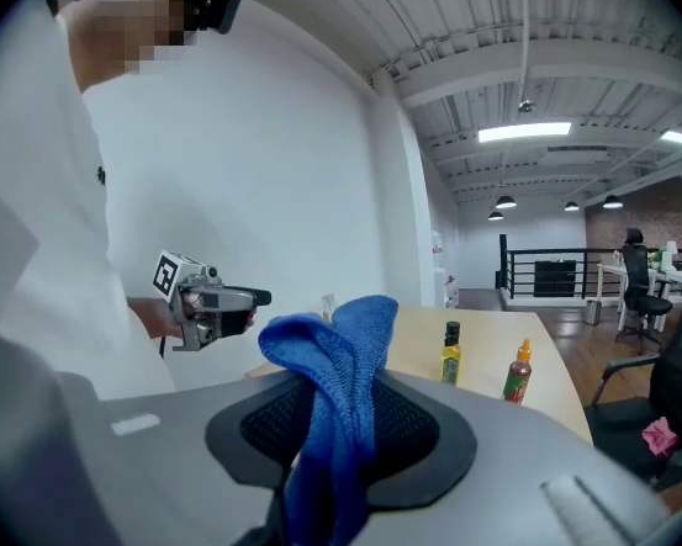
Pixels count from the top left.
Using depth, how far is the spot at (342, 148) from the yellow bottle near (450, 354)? ~129 cm
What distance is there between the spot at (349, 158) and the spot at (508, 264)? ~418 cm
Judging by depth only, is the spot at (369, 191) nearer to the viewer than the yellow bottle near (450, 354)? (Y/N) N
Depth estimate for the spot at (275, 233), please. ~77 cm
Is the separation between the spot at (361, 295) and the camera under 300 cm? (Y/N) Y
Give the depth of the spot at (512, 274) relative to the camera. ~256 cm
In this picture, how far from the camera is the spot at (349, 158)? ~118 cm
